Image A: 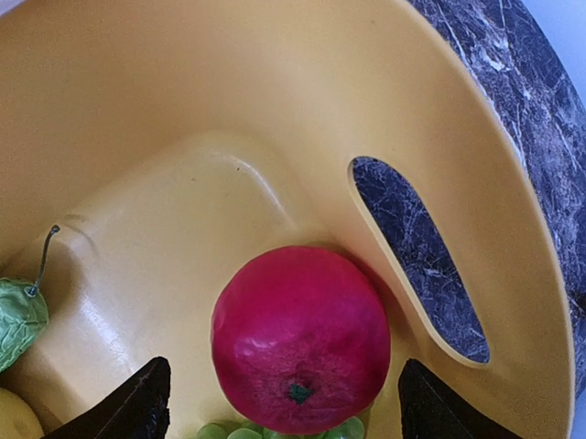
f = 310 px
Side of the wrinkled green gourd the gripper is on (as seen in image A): right
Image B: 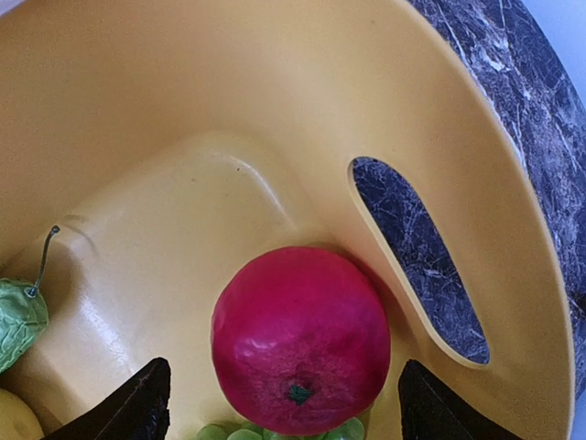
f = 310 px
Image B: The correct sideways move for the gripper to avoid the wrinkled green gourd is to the right.
